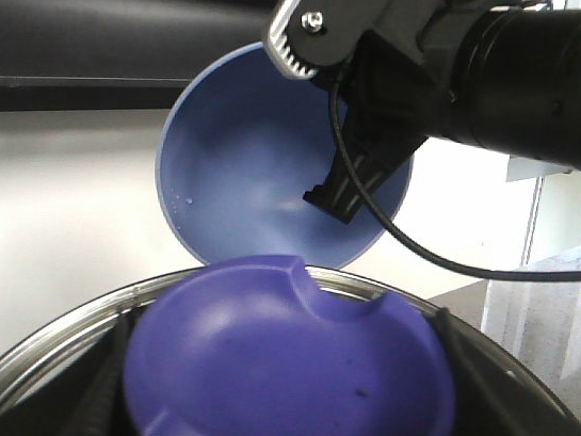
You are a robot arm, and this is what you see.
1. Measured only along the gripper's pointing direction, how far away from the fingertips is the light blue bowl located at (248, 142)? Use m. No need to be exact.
0.22 m
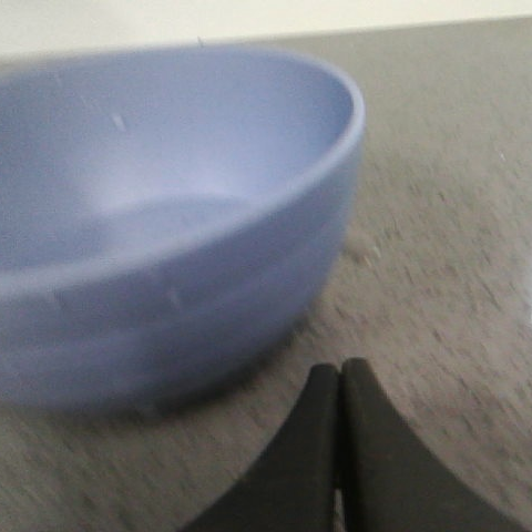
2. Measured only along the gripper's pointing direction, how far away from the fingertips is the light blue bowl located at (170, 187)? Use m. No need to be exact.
0.13 m
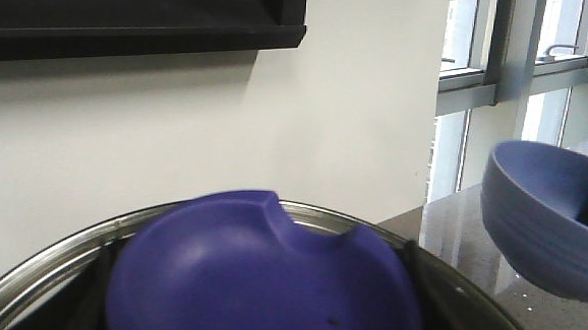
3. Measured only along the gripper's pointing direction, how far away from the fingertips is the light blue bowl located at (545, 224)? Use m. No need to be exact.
0.18 m
